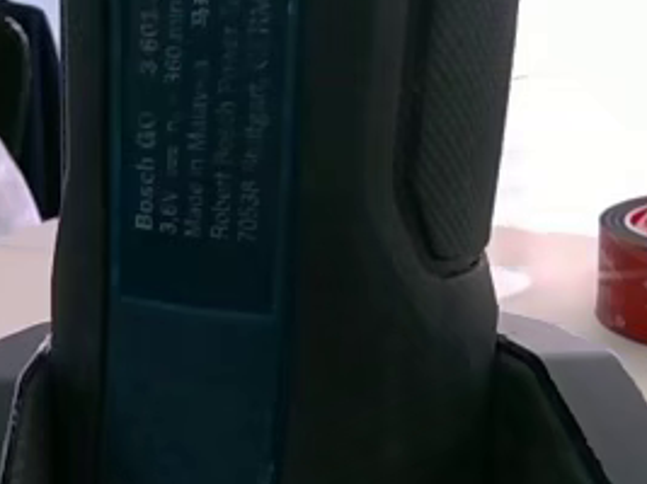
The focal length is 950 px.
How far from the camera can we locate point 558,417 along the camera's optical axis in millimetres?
72

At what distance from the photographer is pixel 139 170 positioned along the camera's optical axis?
6.7cm

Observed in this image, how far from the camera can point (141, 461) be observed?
7.2 centimetres

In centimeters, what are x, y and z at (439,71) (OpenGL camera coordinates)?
(0.8, 1.1, -6.7)

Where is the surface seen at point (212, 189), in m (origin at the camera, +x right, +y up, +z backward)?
(-0.008, 0.004, -0.066)

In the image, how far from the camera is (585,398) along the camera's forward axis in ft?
0.243

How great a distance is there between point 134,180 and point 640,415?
1.62 inches

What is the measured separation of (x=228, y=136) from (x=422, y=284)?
0.058 feet

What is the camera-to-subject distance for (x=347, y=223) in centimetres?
6.7

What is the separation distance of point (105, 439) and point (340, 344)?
2.0 cm

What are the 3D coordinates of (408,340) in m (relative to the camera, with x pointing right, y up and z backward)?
(0.006, -0.007, -0.071)

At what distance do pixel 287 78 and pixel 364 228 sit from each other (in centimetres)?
1.2

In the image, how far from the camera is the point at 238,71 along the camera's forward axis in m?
0.064

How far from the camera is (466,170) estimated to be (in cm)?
7.0

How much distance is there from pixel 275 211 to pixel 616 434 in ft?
0.096

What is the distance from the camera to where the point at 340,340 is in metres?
0.069

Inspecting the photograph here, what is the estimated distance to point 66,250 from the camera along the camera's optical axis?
73mm
